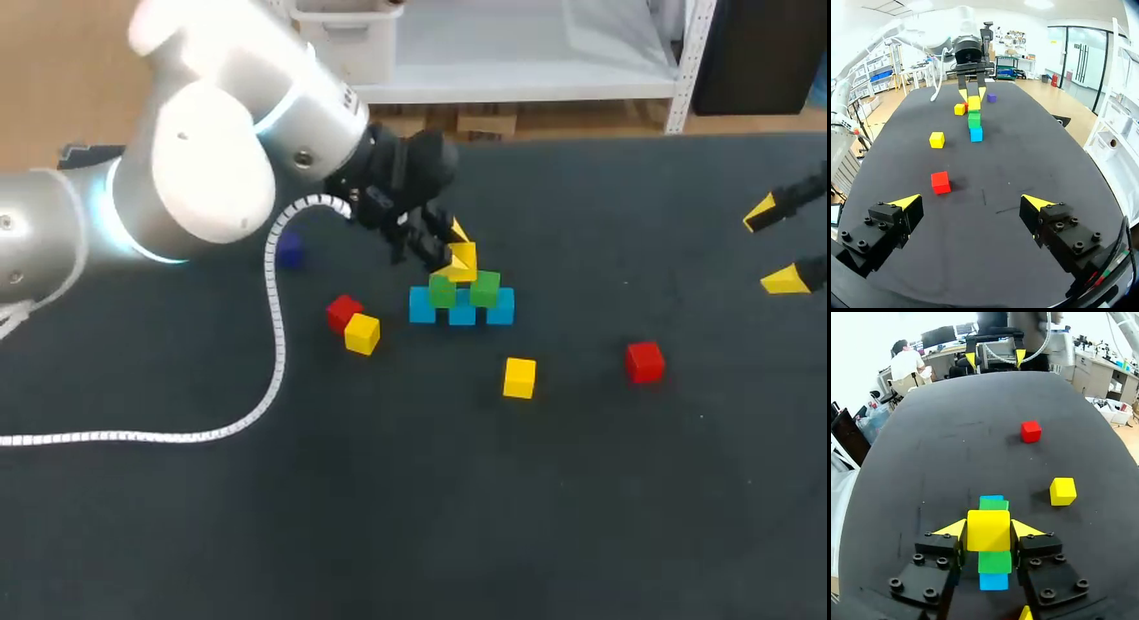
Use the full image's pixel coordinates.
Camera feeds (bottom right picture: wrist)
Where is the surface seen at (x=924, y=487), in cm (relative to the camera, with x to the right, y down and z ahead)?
(-10.6, 3.7, 24.6)

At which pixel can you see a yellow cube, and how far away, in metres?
(987, 530), 0.097 metres

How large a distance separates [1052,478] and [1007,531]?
0.543 ft

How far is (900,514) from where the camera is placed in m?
0.216

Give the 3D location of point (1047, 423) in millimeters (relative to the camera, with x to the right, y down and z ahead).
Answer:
(145, -99, 314)

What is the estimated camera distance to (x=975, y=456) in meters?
0.274

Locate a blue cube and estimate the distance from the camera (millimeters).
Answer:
(994, 581), 125 millimeters

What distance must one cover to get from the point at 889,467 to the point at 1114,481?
18.44 inches

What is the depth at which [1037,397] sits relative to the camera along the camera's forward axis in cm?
39.2

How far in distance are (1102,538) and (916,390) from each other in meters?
0.769

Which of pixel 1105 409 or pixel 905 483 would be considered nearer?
pixel 905 483

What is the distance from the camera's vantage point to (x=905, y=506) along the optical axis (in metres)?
0.224

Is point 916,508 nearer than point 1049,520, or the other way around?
point 1049,520

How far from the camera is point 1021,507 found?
8.13 inches

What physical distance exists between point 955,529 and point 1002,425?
0.892 feet

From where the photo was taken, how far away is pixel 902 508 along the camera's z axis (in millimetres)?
222

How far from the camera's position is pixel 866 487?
256 millimetres

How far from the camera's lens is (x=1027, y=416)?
33.4cm

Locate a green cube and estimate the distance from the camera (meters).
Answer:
(996, 561), 0.116 meters

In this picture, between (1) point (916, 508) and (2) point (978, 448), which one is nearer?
(1) point (916, 508)
